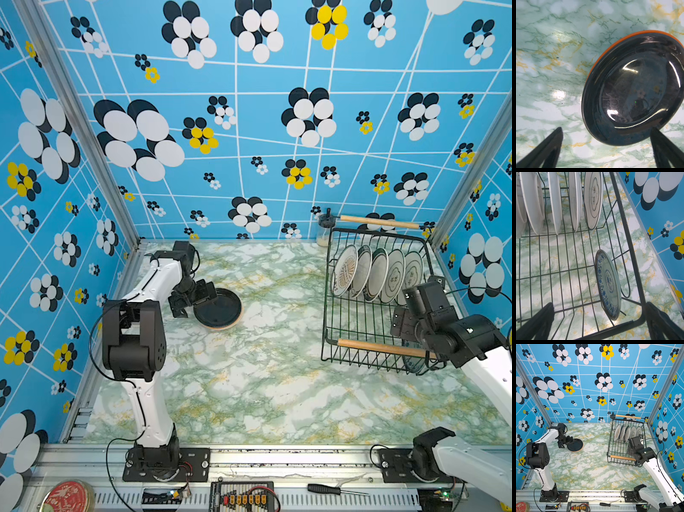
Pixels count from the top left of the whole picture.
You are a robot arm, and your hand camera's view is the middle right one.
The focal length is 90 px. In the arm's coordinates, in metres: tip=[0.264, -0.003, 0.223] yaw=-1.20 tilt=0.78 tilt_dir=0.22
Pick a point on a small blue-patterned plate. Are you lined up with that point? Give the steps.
Small blue-patterned plate: pixel (608, 284)
Where the gripper would land, going straight down: (587, 292)
Gap right in the image ≈ 0.042 m
Gap up in the image ≈ 0.023 m
Image right, in the arm's axes = (cos(yaw), sin(yaw)) = (cos(-1.20), sin(-1.20)) = (0.362, -0.932)
Image up, in the arm's axes = (-sin(yaw), cos(yaw)) = (0.932, 0.362)
Move = gap right · image right + gap up · image up = 0.042 · (0.362, -0.932) + 0.023 · (0.932, 0.362) = (0.037, -0.031) m
Target = tip + move = (0.264, -0.003) + (0.037, -0.031) = (0.301, -0.034) m
Distance to move = √(0.037² + (-0.031)²) = 0.048 m
Lined up (within 0.02 m)? 0.048 ≥ 0.02, so no
